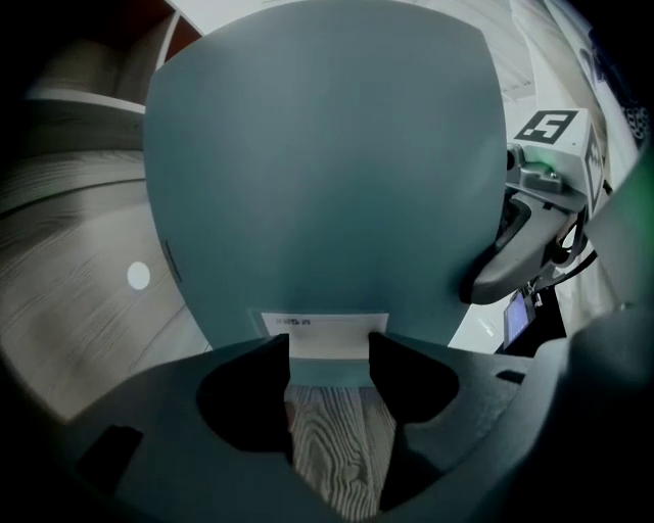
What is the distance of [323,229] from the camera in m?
0.07

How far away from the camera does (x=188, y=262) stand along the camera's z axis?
0.268 ft

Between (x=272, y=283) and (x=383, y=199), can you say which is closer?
(x=383, y=199)

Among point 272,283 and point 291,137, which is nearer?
point 291,137

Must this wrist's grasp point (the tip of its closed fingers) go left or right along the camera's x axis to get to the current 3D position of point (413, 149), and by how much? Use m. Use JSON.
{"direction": "right", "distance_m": 0.030}

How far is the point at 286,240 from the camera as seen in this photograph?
0.235ft

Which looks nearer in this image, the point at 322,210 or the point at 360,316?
the point at 322,210

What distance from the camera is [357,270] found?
0.08 meters

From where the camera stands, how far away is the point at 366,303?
8.6 centimetres

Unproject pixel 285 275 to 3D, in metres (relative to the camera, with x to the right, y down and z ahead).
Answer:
(-0.023, 0.008, 0.080)

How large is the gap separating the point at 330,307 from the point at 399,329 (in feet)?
0.16

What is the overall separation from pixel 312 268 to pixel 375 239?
0.111 ft

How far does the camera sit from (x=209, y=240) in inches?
2.89

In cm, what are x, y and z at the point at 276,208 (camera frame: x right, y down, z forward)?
(-2.3, -2.3, 6.5)

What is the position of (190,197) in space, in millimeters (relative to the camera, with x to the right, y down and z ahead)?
(-74, -34, 63)

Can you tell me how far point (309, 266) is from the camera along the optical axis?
0.08 meters

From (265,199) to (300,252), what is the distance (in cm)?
3.0

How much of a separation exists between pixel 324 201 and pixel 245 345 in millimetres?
72

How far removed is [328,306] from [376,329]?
0.04m

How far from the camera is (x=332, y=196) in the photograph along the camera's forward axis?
0.06 m

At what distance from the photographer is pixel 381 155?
0.05 m

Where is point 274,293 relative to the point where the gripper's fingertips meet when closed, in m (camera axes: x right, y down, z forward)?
(-0.039, -0.034, -0.024)

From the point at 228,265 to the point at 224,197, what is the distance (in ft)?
0.12

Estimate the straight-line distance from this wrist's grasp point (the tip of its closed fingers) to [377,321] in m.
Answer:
0.03
